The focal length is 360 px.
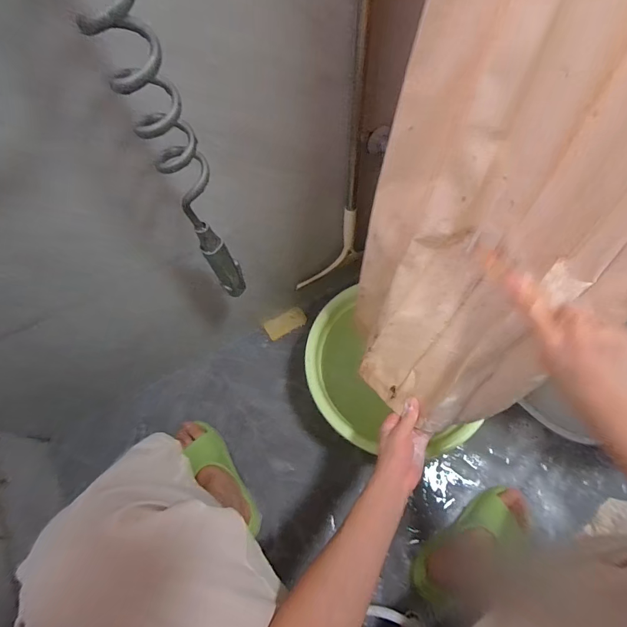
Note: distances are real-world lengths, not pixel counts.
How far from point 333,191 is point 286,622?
60.0 cm

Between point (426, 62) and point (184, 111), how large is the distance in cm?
25.3

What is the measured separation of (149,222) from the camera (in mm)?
521

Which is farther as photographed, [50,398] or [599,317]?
[50,398]

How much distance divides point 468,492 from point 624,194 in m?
0.63

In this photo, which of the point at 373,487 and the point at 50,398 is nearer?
the point at 373,487

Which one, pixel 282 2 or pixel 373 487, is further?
pixel 373 487

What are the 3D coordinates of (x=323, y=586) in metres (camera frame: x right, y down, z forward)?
(0.012, 0.300, 0.400)

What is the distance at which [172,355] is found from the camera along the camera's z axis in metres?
0.79

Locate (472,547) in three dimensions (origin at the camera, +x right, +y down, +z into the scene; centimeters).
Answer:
(28.8, 42.2, 65.0)

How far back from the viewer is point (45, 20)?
0.31m

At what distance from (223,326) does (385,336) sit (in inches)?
16.61

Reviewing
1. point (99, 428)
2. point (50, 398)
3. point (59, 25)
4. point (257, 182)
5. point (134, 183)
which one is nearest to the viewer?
point (59, 25)

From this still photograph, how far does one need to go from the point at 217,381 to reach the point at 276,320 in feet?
0.64

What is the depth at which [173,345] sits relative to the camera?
0.78 metres

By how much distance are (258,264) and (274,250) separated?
0.05 metres

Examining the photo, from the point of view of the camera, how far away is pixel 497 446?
2.516ft

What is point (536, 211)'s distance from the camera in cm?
38.0

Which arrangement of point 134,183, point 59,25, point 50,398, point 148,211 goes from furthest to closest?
point 50,398
point 148,211
point 134,183
point 59,25

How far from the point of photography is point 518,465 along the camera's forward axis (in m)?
0.75

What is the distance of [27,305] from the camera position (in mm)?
539

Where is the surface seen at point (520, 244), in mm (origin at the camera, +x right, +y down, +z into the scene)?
(235, -79, 404)

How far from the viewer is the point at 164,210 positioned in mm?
502
